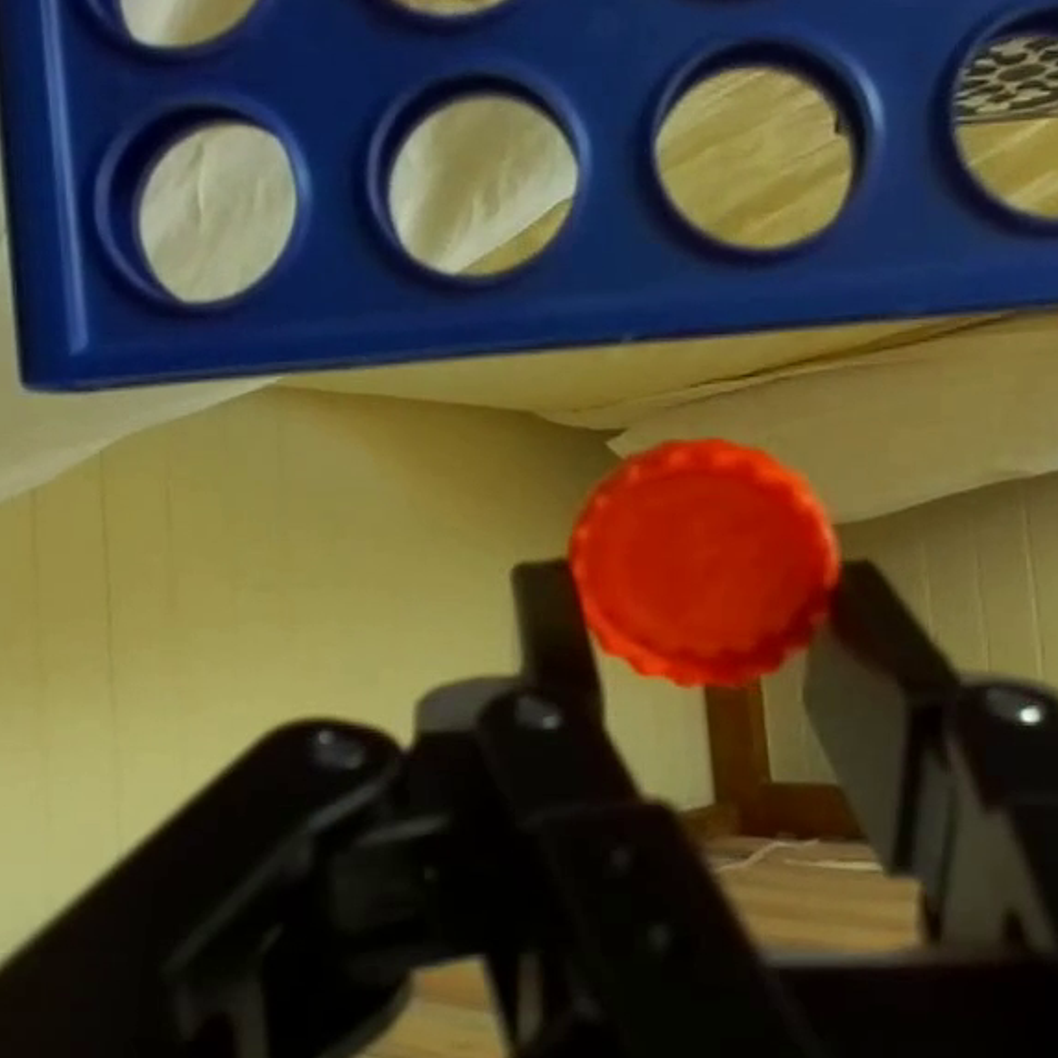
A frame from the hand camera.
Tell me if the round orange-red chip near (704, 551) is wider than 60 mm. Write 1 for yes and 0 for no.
0

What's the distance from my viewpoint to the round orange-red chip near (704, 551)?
~15.7 cm.

